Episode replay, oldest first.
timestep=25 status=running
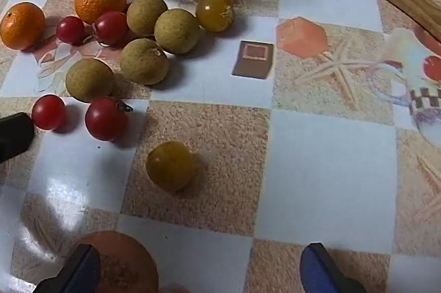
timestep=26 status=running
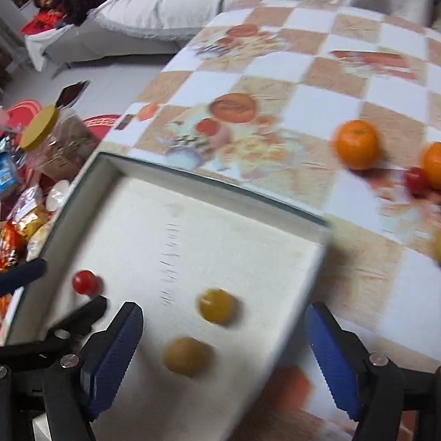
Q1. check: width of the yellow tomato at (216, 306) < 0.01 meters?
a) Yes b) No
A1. b

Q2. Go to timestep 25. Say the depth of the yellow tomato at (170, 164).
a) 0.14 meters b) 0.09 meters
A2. a

